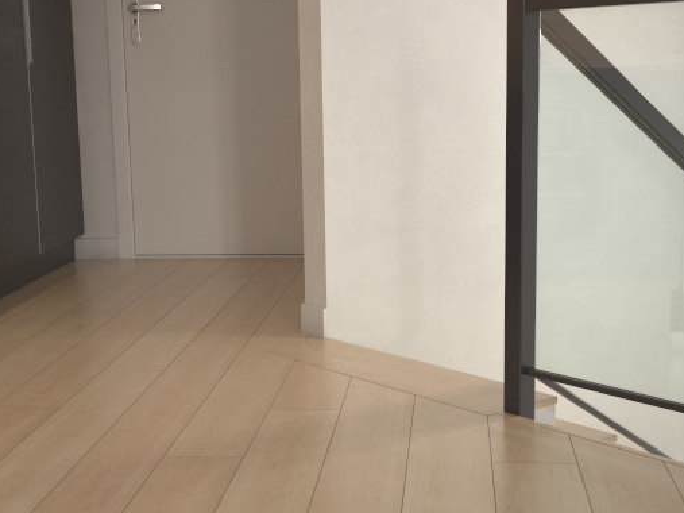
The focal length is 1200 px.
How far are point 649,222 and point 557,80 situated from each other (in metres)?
0.39

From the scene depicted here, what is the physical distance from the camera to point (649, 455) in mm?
2590

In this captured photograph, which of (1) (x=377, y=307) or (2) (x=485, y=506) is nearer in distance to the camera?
(2) (x=485, y=506)

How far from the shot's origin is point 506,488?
7.90ft

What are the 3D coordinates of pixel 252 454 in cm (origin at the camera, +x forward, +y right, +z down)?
(264, -20, 44)

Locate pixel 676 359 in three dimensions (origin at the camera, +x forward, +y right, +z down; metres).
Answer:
(2.56, 0.71, 0.22)

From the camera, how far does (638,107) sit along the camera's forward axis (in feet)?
8.41

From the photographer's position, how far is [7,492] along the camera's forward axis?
2.42 metres

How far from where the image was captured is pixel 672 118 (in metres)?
2.50

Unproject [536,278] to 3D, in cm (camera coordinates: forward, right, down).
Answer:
(283, 46, 5)

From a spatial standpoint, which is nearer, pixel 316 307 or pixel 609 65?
pixel 609 65

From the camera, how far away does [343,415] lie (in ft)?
9.60

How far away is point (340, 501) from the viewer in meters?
2.34

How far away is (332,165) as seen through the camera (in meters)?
3.69

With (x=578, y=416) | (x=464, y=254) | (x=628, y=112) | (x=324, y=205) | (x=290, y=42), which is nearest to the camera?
(x=628, y=112)

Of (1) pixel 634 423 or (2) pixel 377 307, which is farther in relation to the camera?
(2) pixel 377 307

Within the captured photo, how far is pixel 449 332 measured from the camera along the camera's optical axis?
4108 millimetres

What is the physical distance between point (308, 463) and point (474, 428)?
17.7 inches

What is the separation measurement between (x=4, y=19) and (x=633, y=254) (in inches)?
110

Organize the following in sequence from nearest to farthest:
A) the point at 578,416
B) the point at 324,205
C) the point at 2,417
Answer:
1. the point at 2,417
2. the point at 324,205
3. the point at 578,416

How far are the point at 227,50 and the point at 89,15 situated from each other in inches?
24.9

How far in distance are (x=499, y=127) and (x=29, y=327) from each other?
174cm

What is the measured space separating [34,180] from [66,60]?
0.69 m
